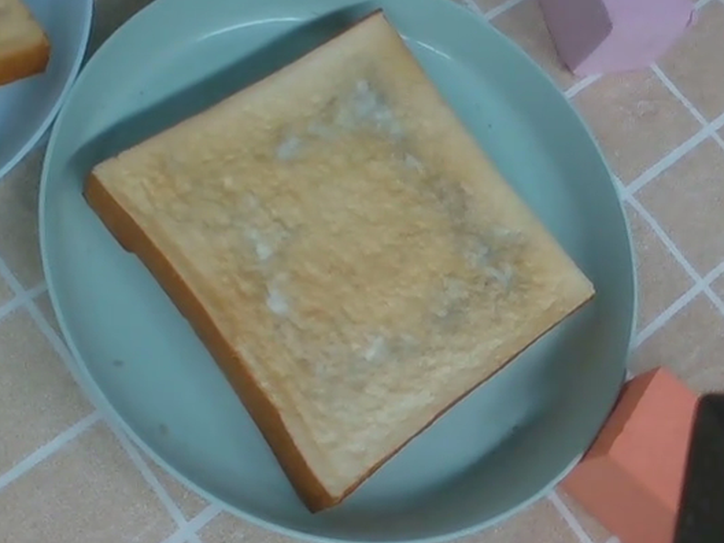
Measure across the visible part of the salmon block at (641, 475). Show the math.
Real size ≈ 4.7 cm
Edges: (607, 528), (695, 393)
Apparent size = √((695 - 607)² + (528 - 393)²) = 161 px
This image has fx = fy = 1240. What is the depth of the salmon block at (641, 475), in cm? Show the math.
Depth = focal length × real size / apparent size = 1240 × 4.7 / 161 = 36.2 cm
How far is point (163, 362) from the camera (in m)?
0.351
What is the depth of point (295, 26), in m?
0.413
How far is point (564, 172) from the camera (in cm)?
41.2
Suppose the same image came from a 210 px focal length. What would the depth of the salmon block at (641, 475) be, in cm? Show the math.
Depth = focal length × real size / apparent size = 210 × 4.7 / 161 = 6.1 cm
